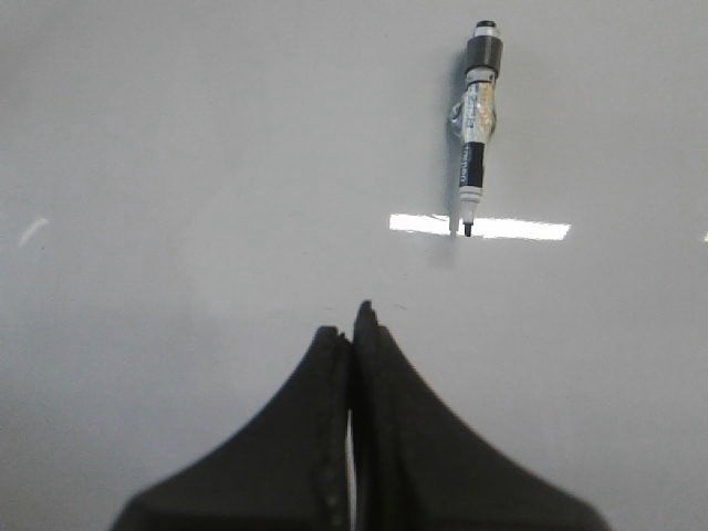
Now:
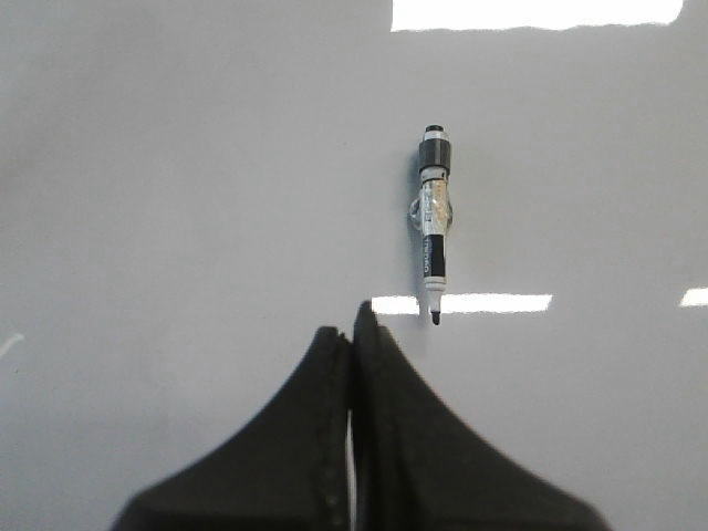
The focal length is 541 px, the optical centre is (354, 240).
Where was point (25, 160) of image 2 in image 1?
[45, 35]
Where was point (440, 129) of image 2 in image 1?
[493, 26]
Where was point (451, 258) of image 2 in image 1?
[491, 168]
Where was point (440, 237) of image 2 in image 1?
[481, 145]
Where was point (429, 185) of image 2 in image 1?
[475, 88]
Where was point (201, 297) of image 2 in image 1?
[227, 192]
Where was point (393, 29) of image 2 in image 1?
out of view
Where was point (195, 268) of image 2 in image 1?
[221, 162]
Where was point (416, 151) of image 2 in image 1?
[464, 48]
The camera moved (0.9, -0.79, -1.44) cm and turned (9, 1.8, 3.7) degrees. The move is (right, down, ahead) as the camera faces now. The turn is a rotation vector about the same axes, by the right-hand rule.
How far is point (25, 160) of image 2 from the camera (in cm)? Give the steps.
In image 1: (45, 35)
Lens distortion: small
With the camera's turn undone = (45, 35) rotated by (-9, -1.8, -3.7) degrees = (26, 145)
Disparity in y = 145 - 160 = -15 px
Pixels from centre = 145 - 240 = -95 px
Depth = (focal length * move down - pixels from centre * move ahead) / disparity = (541 * (-0.79) - (-95) * (-1.44)) / (-15) = (-427.39 - 136.8) / (-15) = -564.19 / (-15) = 37.6 cm
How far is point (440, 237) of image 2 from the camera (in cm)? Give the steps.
In image 1: (481, 145)
Lens distortion: small
With the camera's turn undone = (481, 145) rotated by (-9, -1.8, -3.7) degrees = (458, 224)
Disparity in x = 458 - 440 = 18 px
Pixels from centre = 458 - 354 = 104 px
Depth = (focal length * move right - pixels from centre * move ahead) / disparity = (541 * 0.9 - 104 * (-1.44)) / 18 = (486.9 - (-149.76)) / 18 = 636.66 / 18 = 35.4 cm
